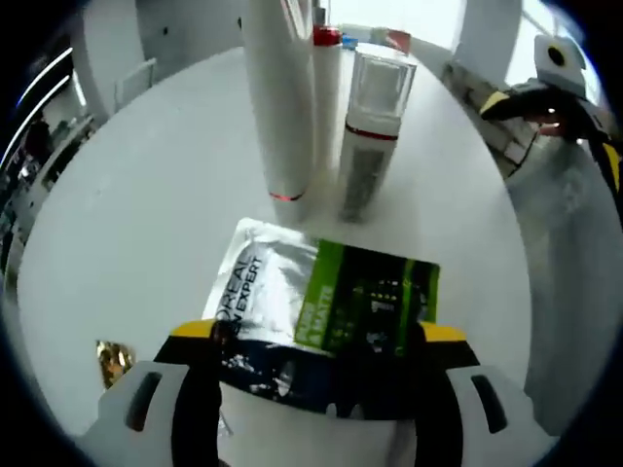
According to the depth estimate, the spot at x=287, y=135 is 9.2 cm from the camera.
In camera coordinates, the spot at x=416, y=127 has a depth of 25.9 cm.
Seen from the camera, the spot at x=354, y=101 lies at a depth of 8.3 cm.
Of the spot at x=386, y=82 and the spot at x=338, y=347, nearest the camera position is the spot at x=386, y=82.
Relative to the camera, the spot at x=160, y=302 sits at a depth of 12.1 cm.
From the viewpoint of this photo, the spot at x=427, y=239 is 15.8 cm away.
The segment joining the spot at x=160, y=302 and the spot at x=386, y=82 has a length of 20.1 cm.
